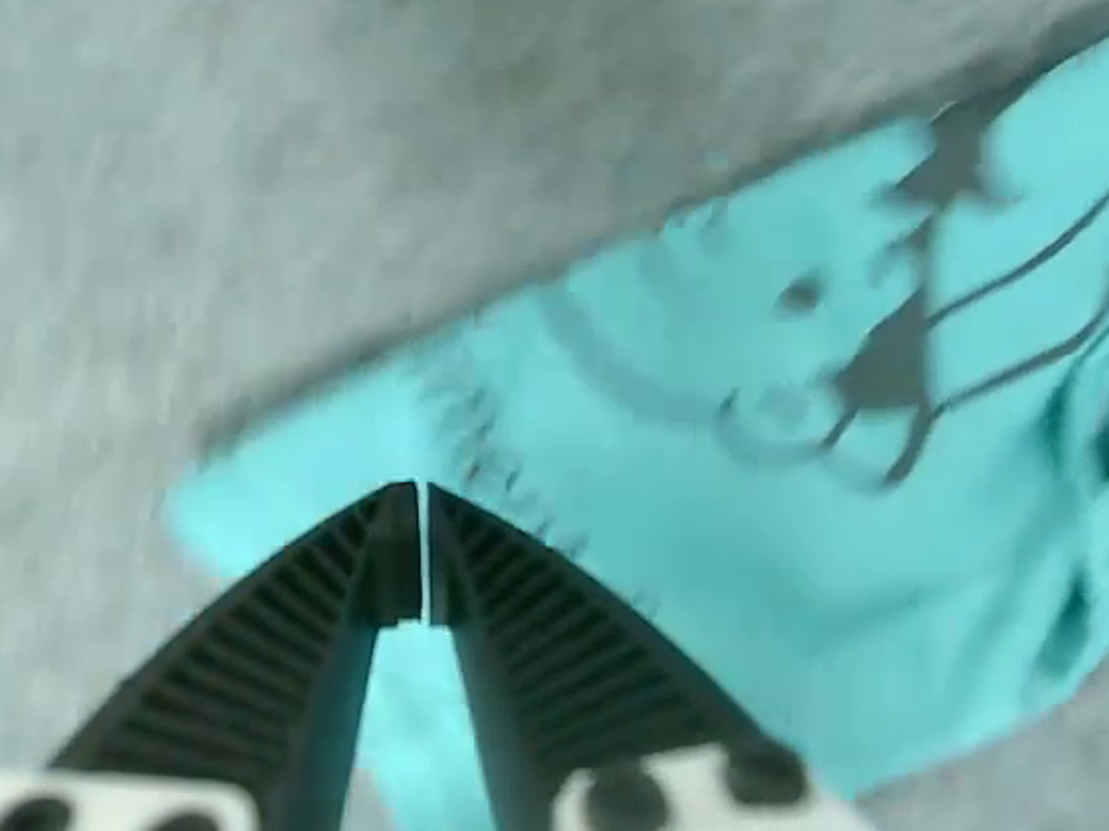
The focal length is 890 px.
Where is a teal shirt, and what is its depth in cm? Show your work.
Position in the image: (772, 574)
Edge pixels: (622, 242), (867, 791)
Apparent size = √((867 - 622)² + (791 - 242)²) = 601 px
True size ≈ 15.1 cm
Distance = focal length · true size / apparent size = 890 · 15.1 / 601 = 22.4 cm
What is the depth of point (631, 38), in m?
0.196
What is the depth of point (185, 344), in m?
0.212
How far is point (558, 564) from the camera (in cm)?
11.2
